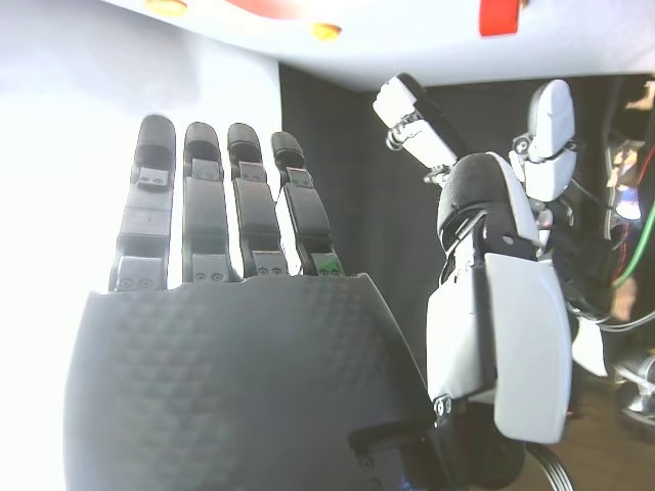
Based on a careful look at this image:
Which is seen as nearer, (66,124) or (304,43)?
(66,124)

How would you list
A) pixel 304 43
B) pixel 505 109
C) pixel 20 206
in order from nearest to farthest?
1. pixel 20 206
2. pixel 304 43
3. pixel 505 109

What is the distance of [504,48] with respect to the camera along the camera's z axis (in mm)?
536

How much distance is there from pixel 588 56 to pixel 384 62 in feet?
1.22

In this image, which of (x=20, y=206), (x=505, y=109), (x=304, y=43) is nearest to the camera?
(x=20, y=206)

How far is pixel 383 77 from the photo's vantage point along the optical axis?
77.3 centimetres

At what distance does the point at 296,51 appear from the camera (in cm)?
59.7

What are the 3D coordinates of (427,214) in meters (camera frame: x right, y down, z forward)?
(0.301, -0.152, 1.003)

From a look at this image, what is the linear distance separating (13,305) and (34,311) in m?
0.02

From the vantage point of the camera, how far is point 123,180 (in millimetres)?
442

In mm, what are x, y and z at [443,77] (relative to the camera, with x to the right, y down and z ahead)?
(267, -436, 746)

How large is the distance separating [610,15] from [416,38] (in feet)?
0.84

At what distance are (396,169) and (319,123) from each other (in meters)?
0.30

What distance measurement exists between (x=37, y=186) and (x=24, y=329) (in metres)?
0.17

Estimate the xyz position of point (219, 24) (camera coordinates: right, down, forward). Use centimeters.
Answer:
(-15.8, -34.5, 45.2)

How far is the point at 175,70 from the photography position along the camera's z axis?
0.49 m

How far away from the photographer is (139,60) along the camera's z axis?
0.44 metres

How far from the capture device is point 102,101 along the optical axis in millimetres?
407

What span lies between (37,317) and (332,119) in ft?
2.49

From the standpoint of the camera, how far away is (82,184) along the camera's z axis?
39.8cm

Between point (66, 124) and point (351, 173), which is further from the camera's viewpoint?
point (351, 173)

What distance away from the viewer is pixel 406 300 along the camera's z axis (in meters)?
1.06
